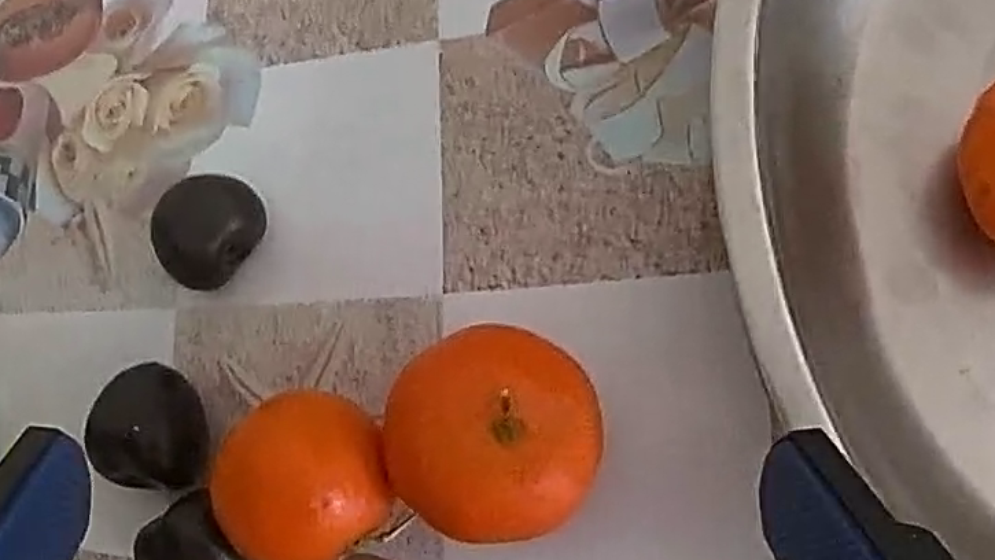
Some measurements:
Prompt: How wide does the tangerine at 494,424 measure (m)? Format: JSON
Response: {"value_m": 0.04}

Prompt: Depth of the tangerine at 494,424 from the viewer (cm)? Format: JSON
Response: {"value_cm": 14}

